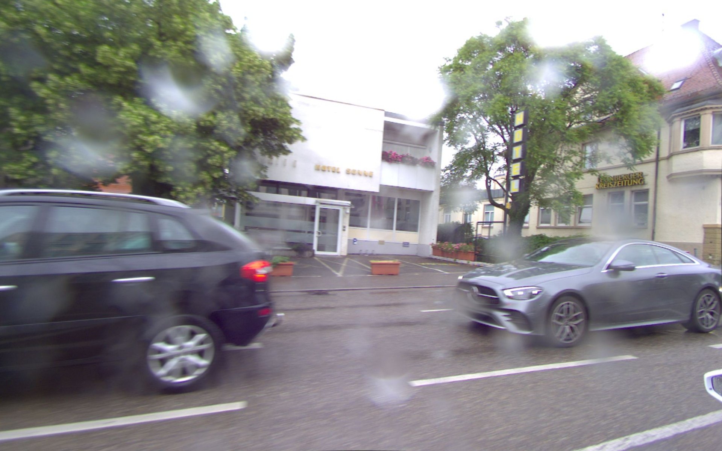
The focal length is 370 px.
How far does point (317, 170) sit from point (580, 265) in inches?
540

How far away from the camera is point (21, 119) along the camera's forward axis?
904cm

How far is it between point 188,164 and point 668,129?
911 inches

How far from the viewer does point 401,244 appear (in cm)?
2054

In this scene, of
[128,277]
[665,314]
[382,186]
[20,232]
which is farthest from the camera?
[382,186]

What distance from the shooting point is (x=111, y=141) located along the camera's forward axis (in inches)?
354

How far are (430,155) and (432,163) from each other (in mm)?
600

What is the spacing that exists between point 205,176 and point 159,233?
24.7ft

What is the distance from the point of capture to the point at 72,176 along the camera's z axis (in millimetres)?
9698

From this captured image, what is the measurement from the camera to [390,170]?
1882 centimetres

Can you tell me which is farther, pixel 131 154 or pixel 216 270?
pixel 131 154

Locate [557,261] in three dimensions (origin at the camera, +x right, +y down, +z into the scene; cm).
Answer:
(292, 47, 557)

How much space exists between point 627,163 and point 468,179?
8.06 meters

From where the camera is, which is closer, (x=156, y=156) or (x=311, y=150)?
(x=156, y=156)

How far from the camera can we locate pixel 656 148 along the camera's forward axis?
20.1 meters

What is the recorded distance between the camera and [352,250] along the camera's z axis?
1968cm

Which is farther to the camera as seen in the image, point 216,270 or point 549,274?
point 549,274

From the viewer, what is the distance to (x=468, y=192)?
2560 cm

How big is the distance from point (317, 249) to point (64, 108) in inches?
425

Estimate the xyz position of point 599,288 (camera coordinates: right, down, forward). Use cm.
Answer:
(322, 80, 507)

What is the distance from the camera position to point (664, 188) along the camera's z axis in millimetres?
19666

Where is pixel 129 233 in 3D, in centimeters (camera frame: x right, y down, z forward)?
(-206, 4, 325)

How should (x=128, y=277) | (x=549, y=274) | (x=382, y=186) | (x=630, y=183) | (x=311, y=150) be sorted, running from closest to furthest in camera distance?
(x=128, y=277) < (x=549, y=274) < (x=311, y=150) < (x=382, y=186) < (x=630, y=183)
